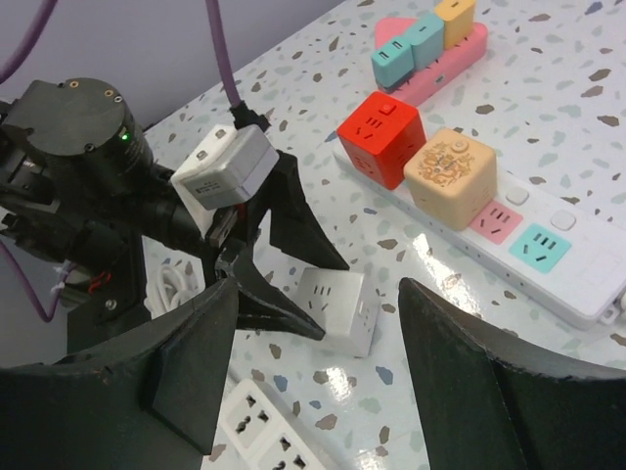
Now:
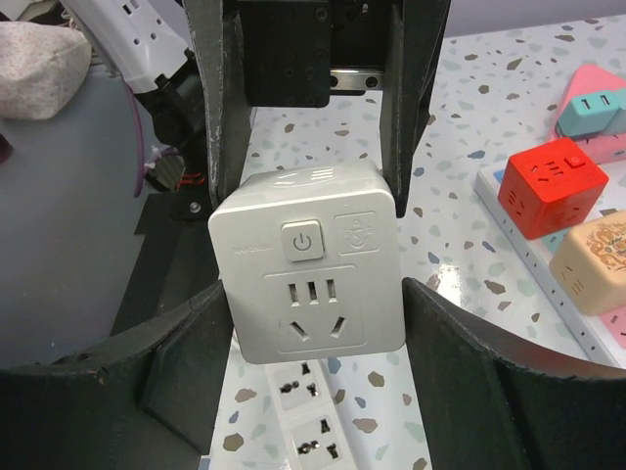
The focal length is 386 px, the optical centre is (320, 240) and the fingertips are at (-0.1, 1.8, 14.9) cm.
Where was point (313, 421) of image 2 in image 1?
[274, 444]
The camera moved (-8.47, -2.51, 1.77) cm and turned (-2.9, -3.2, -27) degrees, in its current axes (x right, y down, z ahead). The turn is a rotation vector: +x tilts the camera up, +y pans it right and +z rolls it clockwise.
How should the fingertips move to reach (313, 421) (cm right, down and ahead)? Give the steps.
In image 1: (274, 444)
Lens distortion: small
Without the rotation = (274, 444) rotated by (2.9, 3.2, 27) degrees = (216, 382)
Disparity in x = 216 - 313 = -97 px
Pixels from centre = 216 - 320 = -104 px
Depth = (focal length * move right - pixels from centre * move ahead) / disparity = (386 * (-8.47) - (-104) * 1.77) / (-97) = (-3269.42 - (-184.08)) / (-97) = -3085.34 / (-97) = 31.8 cm
Right of the camera = (x - centre x) * depth / focal length = (313 - 320) * 31.8 / 386 = -0.6 cm
Down from the camera = (y - centre y) * depth / focal length = (421 - 240) * 31.8 / 386 = 14.9 cm
Offset = (right, down, depth) - fingertips = (-0.6, 14.9, 31.8) - (-0.1, 1.8, 14.9) = (-0.5, 13.1, 16.9) cm
Is that point where the fingertips would close? no
